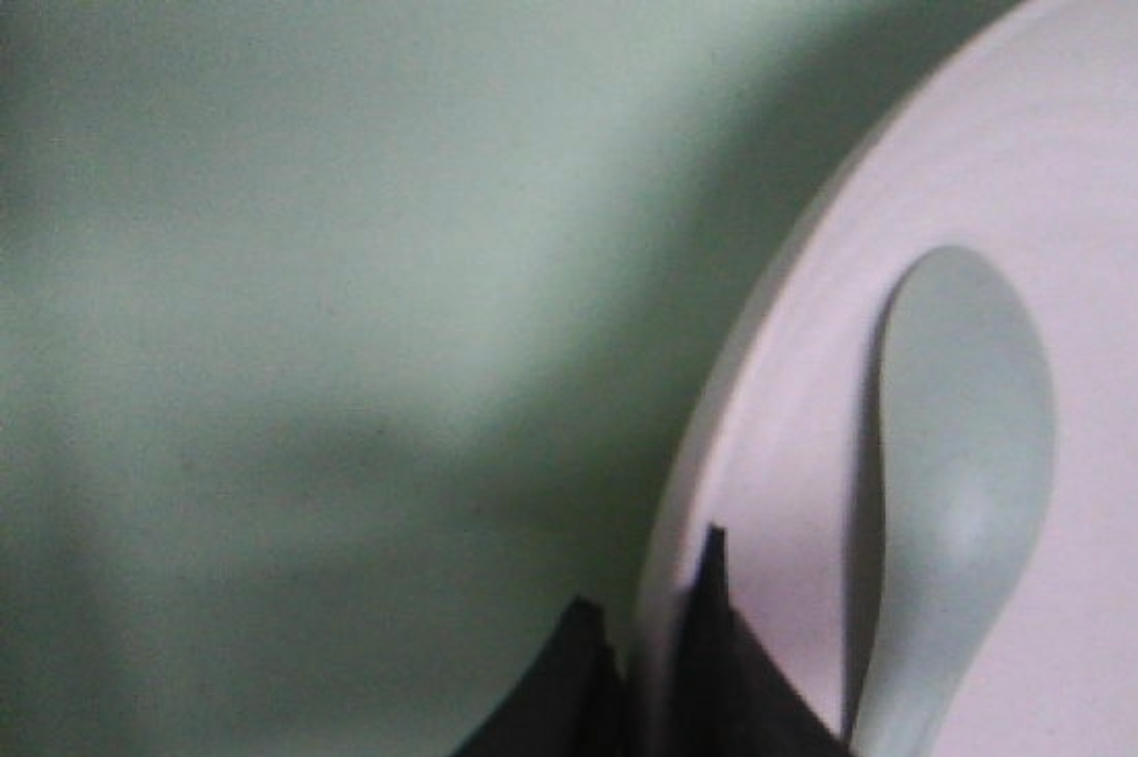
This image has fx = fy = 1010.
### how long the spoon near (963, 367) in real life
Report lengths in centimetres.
7.9 centimetres

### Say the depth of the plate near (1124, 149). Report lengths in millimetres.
185 millimetres

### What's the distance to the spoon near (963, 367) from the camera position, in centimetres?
16.5 centimetres

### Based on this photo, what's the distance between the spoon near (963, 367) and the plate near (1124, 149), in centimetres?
5.7 centimetres

